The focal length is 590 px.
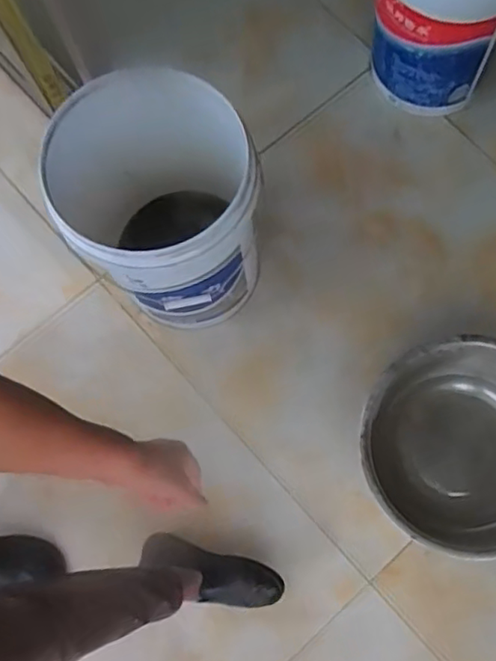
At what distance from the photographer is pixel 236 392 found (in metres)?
1.140

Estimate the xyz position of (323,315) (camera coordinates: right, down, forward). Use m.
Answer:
(0.159, -0.022, 1.188)

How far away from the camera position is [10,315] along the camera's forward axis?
124.0cm

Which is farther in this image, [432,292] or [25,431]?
[432,292]

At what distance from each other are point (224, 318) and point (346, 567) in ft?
1.732

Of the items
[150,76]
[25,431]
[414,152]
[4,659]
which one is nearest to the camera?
[25,431]

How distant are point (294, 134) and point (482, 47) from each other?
40.8 cm

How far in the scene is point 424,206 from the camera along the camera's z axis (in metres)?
1.289

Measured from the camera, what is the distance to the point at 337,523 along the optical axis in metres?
1.054

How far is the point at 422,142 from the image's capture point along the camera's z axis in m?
1.339

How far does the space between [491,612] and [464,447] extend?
1.005 ft

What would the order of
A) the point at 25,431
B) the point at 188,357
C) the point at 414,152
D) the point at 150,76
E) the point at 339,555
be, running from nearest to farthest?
the point at 25,431, the point at 150,76, the point at 339,555, the point at 188,357, the point at 414,152

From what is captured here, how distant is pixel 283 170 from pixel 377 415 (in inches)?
23.08

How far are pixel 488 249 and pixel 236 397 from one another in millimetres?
627

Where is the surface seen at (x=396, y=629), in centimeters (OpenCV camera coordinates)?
(27.1, 54.4, 99.5)

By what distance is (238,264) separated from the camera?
102.0cm

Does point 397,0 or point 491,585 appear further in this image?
point 397,0

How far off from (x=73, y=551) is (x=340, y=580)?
1.697 feet

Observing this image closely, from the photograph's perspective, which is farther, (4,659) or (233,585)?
(233,585)

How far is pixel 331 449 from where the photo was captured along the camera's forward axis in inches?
42.32

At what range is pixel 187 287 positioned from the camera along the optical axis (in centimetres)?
100.6

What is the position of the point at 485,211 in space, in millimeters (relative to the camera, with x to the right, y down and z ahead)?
(528, -255, 1278)

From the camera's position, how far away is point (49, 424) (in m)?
0.443
